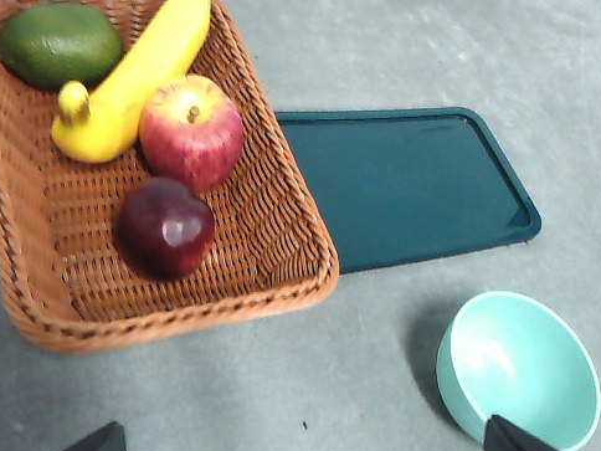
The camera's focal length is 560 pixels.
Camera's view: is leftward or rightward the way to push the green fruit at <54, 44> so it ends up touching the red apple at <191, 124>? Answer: rightward
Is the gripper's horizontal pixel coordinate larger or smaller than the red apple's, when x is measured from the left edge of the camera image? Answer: larger
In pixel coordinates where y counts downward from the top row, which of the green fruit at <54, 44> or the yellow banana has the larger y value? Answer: the yellow banana
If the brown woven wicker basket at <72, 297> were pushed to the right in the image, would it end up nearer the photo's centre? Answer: yes
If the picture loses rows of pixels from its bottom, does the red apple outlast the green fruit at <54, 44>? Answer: no
